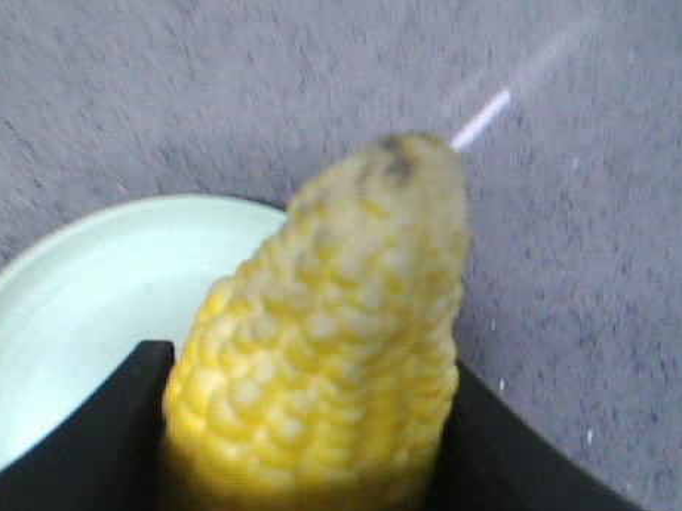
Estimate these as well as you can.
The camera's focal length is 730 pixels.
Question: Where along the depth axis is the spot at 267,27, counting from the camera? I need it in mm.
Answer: Estimated at 360 mm.

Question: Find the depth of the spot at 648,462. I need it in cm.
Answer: Approximately 36.3 cm.

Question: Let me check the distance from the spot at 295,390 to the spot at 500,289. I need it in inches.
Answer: Roughly 11.4 in.

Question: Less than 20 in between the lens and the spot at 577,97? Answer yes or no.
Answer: yes

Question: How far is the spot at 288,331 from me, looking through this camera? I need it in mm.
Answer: Estimated at 86 mm.

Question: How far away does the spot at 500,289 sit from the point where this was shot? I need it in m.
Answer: That's 0.363 m.

